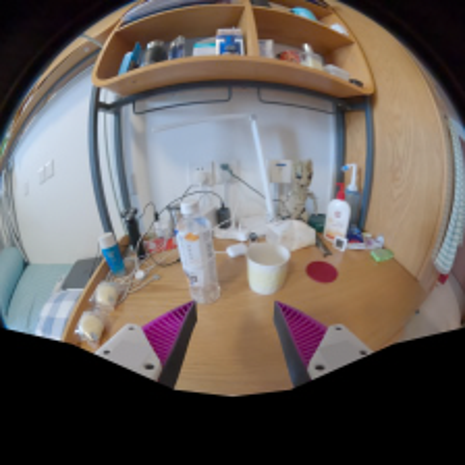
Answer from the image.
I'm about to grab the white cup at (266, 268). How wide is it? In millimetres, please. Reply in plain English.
A grasp on the white cup at (266, 268) requires a jaw opening of about 85 mm.
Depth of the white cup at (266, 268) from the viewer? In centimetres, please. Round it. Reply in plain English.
The white cup at (266, 268) lies at roughly 36 cm from the camera.
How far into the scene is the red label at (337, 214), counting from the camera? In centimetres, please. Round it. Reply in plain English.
The distance between the lens and the red label at (337, 214) is 54 cm.
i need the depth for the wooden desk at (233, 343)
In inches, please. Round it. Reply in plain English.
Looking through the camera, the wooden desk at (233, 343) is about 12 in away.
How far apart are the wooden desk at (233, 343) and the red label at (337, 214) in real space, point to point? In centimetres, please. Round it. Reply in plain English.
The segment joining the wooden desk at (233, 343) and the red label at (337, 214) has a length of 51 cm.
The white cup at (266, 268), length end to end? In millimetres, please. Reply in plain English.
The length of the white cup at (266, 268) is about 120 mm.
